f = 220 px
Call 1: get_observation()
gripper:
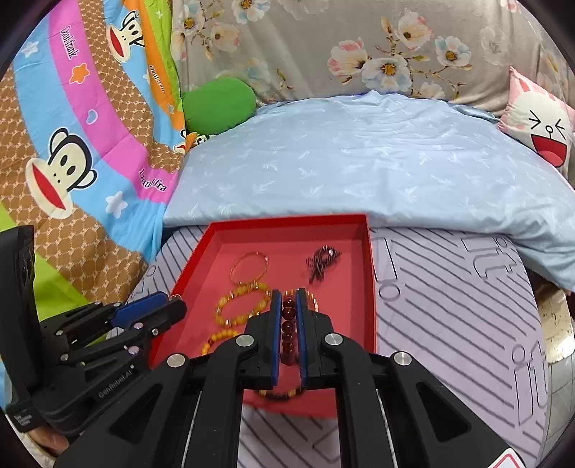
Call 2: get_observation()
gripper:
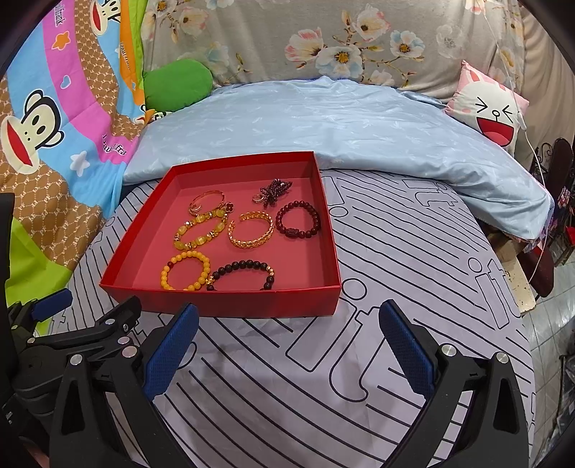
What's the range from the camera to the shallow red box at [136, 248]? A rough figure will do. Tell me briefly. About 24 centimetres.
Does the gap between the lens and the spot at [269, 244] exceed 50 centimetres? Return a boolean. false
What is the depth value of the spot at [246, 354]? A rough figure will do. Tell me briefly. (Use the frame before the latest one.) Maybe 7 centimetres.
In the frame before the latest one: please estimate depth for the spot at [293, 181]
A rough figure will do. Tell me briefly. Estimated at 40 centimetres.
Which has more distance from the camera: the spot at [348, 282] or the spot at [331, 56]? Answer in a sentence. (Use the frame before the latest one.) The spot at [331, 56] is further away.
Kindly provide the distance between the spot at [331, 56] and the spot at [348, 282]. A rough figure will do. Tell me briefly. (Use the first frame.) Somewhere around 92 centimetres.
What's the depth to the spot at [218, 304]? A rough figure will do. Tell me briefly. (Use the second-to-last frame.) About 28 centimetres.
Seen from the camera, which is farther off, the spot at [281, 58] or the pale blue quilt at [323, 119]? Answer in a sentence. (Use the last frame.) The spot at [281, 58] is the farther one.
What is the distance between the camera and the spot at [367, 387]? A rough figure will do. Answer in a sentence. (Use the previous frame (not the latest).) That's 5 centimetres.
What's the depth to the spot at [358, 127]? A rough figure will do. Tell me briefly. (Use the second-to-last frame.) Roughly 56 centimetres from the viewpoint.
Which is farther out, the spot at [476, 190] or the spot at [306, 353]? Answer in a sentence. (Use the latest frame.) I think the spot at [476, 190].
